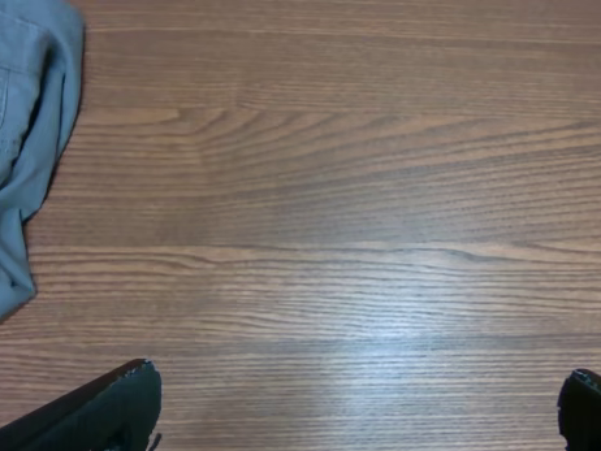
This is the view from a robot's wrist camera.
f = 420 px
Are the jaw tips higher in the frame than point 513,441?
yes

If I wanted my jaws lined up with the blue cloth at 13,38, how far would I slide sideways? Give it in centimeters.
left 25.0cm

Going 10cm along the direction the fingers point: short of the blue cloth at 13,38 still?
yes

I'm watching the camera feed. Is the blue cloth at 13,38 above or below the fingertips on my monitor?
above

